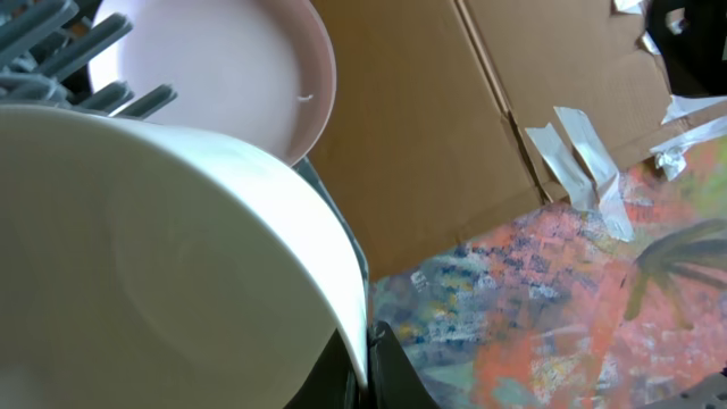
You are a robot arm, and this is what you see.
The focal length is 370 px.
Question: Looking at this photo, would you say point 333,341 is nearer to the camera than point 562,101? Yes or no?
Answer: yes

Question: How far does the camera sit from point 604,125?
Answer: ~744 millimeters

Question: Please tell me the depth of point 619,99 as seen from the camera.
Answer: ~731 millimeters

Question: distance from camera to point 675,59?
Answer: ~205 millimeters

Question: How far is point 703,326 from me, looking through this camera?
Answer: ~852 millimeters

